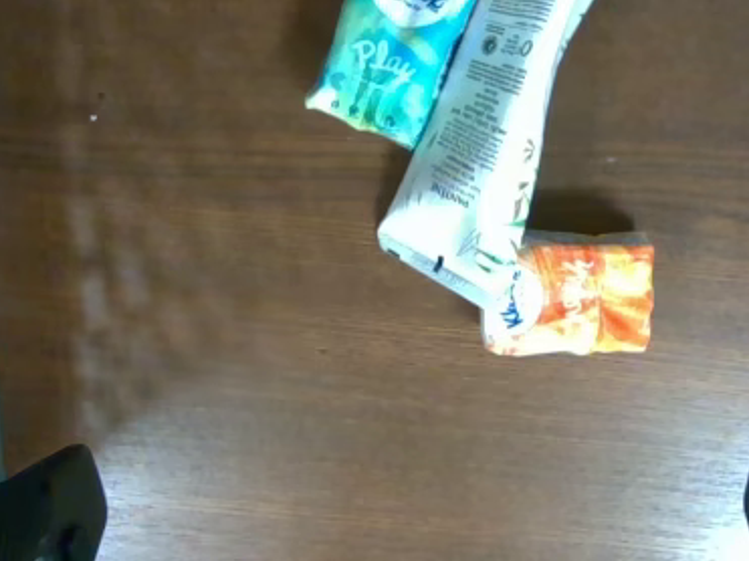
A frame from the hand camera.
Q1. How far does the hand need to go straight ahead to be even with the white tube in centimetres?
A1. It's 18.5 cm.

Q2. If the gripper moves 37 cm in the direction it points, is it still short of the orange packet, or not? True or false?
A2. False

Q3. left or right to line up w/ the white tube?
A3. Right!

